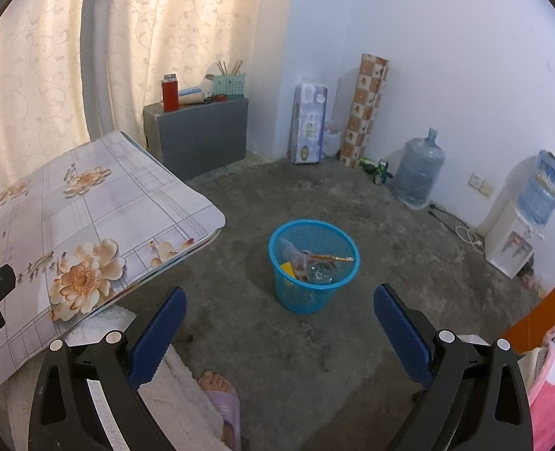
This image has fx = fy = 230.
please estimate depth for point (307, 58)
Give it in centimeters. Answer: 112.4 cm
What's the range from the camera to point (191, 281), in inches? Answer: 28.4 in
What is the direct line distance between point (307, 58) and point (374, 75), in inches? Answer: 16.3 in
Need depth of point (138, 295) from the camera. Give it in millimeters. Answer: 643 mm
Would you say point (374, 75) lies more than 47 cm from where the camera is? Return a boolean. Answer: true
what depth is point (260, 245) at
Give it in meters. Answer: 0.883 m
